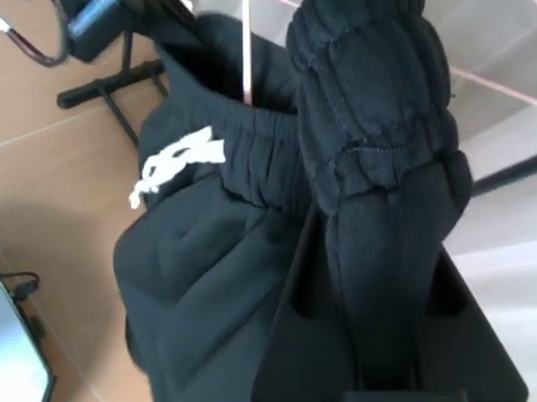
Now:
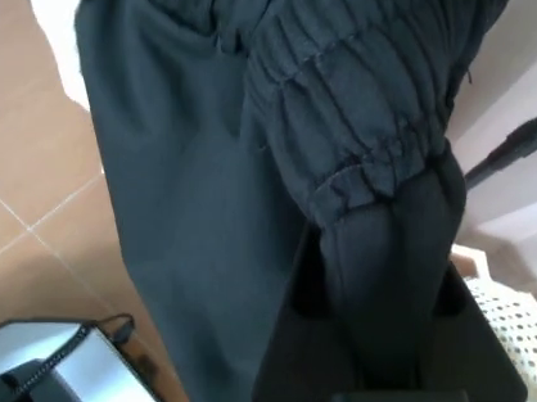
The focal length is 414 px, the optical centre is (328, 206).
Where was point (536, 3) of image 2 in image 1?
[453, 113]
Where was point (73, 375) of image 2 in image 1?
out of view
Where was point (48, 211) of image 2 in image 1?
out of view
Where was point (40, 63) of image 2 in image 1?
[3, 4]
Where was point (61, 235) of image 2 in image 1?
out of view
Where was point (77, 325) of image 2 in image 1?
out of view
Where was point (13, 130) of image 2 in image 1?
out of view
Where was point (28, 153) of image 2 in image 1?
out of view
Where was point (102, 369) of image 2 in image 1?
out of view
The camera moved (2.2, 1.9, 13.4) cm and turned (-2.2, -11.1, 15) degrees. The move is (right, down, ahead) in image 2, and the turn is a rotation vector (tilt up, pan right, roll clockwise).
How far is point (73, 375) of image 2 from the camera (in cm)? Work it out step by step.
Same point in image 1: out of view, so can't triangulate
Depth ~ 79.6 cm
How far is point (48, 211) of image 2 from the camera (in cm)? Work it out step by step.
Same point in image 1: out of view, so can't triangulate
Depth ~ 109.6 cm
